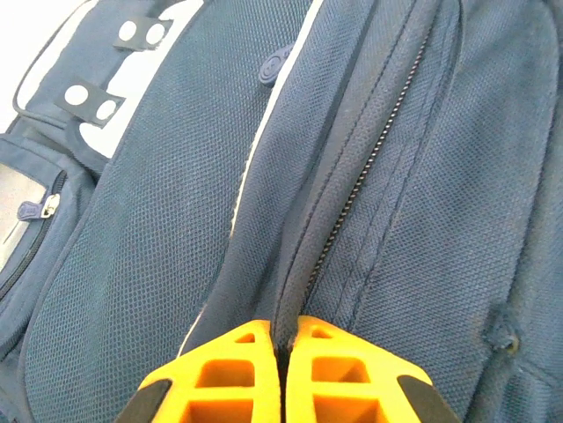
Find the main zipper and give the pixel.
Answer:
(352, 194)

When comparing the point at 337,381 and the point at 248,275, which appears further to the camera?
the point at 248,275

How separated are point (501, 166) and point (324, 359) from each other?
0.09m

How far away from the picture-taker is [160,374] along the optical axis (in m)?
0.07

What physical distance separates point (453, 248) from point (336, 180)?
47mm

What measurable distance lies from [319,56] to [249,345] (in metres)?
0.09

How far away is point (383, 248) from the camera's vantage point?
0.11m

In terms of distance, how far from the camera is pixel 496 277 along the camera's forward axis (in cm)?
10.5

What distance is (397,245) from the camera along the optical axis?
0.358 feet

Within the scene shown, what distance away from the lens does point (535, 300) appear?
10.3cm

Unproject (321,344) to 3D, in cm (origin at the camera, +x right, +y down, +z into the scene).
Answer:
(0.9, 2.9, 7.5)

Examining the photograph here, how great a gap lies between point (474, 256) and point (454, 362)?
33 millimetres

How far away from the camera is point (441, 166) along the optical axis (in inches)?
4.44

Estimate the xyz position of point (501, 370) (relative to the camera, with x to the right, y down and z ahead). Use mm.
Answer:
(65, 46, 99)

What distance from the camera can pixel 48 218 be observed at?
0.696 feet

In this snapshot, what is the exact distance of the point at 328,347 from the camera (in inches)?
2.89

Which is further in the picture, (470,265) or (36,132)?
(36,132)
